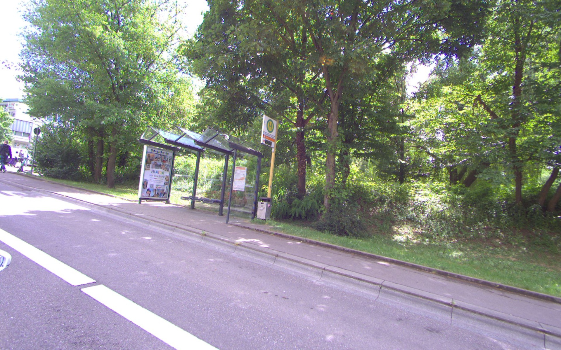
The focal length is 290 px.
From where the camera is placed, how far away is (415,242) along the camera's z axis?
984 centimetres

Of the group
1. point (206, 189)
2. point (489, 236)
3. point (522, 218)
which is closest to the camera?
point (489, 236)

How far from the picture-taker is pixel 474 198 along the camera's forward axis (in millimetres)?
12844

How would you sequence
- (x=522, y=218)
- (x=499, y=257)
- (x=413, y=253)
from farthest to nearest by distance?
(x=522, y=218)
(x=499, y=257)
(x=413, y=253)

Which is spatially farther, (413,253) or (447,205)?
(447,205)

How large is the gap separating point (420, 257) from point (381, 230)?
3821 millimetres

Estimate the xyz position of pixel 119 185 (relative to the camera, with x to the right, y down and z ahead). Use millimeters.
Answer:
(-11113, 158, 19805)

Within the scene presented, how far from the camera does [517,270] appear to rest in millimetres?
7087

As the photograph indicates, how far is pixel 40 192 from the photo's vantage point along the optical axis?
11222 millimetres

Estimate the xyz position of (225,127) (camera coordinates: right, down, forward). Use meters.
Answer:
(-7.22, -6.79, 36.82)

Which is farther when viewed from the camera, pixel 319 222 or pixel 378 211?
pixel 378 211

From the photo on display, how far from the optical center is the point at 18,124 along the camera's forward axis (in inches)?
1895

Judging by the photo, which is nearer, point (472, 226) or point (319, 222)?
point (319, 222)

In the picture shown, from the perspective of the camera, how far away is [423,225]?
36.8 feet

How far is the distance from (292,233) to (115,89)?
1326 cm

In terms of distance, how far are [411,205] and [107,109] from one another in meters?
14.6

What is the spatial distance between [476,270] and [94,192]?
14.3 metres

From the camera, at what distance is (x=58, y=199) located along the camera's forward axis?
33.8ft

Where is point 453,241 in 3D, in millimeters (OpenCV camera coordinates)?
(5895, 1928, 9872)

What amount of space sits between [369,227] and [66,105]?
1429cm

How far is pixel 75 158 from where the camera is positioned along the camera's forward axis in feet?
61.5

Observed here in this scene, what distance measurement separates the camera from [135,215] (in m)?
8.15

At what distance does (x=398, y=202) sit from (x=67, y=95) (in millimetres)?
16055
